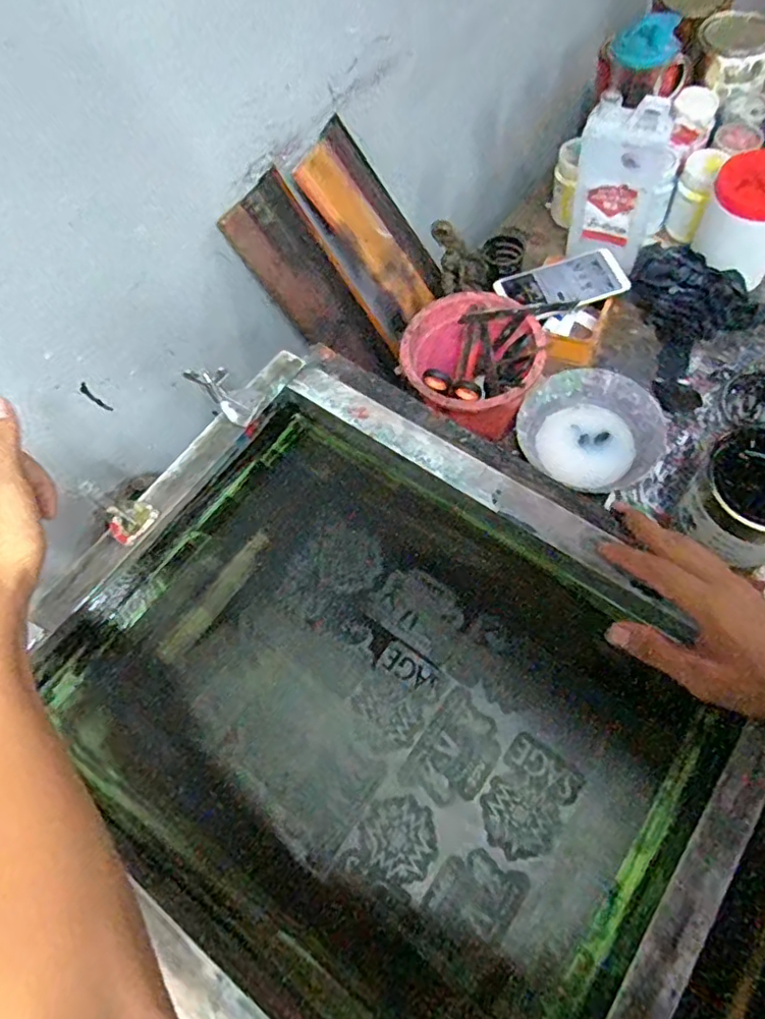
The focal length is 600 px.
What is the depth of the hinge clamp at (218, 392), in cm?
53.1
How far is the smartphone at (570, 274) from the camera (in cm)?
76.3
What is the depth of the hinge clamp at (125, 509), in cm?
48.7
